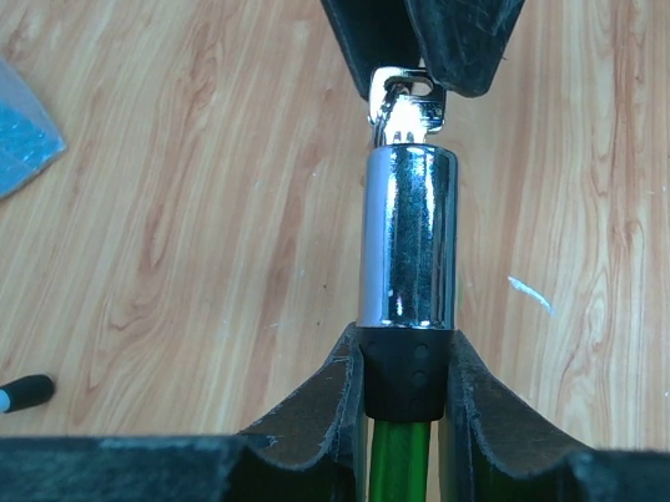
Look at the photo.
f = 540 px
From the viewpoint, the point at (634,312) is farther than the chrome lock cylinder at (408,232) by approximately 161mm.
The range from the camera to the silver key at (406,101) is 121mm.
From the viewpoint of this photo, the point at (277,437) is 76mm away.
